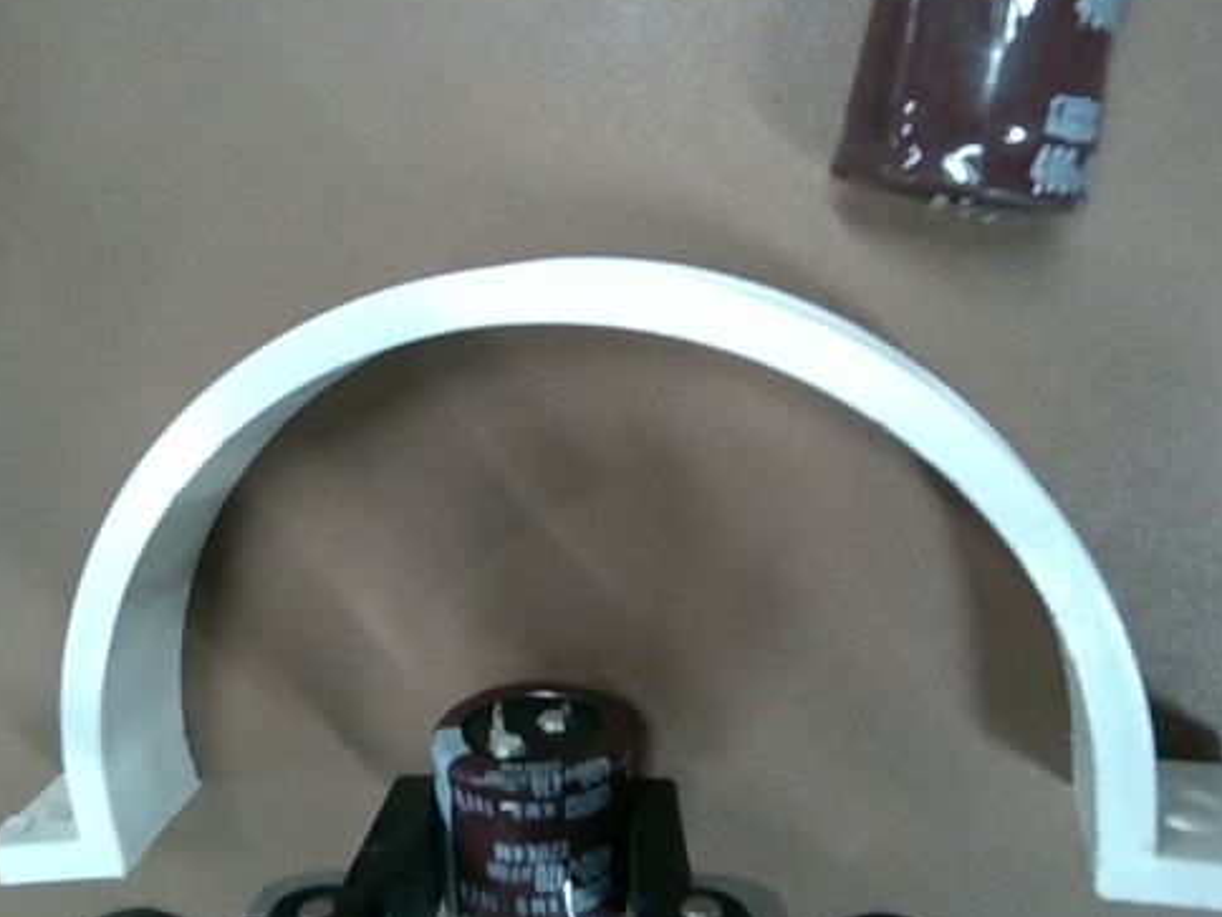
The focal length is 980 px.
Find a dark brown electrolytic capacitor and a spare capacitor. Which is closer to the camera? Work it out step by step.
Dark brown electrolytic capacitor: pixel (536, 855), depth ≈ 13.8 cm
Spare capacitor: pixel (1006, 39), depth ≈ 10.2 cm
Depths: 10.2 < 13.8
Answer: spare capacitor
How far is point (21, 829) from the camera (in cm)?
16.2
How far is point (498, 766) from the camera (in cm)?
13.7
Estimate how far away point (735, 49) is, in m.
0.13
